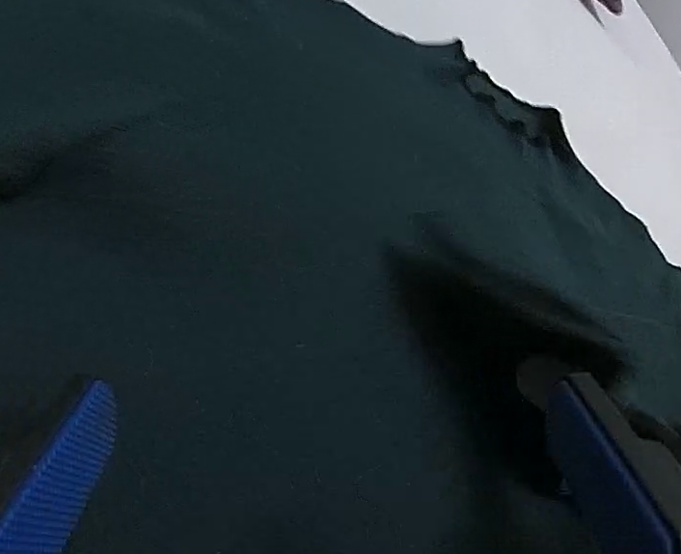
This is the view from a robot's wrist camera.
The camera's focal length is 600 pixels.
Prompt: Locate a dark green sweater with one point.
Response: column 233, row 144

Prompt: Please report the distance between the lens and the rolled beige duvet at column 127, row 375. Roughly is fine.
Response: rolled beige duvet not found

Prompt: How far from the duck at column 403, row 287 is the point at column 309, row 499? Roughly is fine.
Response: not found

